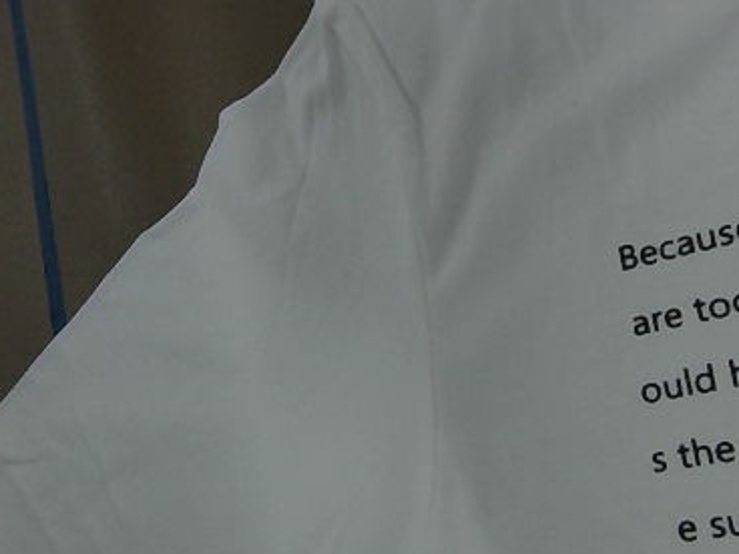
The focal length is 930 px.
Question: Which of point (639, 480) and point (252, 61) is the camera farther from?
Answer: point (252, 61)

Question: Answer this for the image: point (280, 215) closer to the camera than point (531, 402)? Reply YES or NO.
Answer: NO.

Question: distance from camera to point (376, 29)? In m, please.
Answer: 0.381

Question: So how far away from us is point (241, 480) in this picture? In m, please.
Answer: 0.390

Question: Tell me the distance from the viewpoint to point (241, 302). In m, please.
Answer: 0.402

